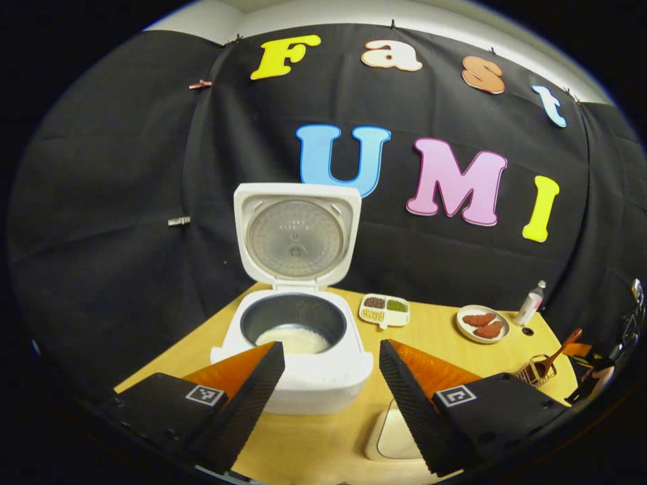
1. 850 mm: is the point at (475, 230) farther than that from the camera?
No
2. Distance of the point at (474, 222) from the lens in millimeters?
643 mm
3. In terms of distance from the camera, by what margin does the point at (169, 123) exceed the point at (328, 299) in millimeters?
133 mm
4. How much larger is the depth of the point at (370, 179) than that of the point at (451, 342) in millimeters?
221 mm
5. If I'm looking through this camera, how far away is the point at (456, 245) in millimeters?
689 mm
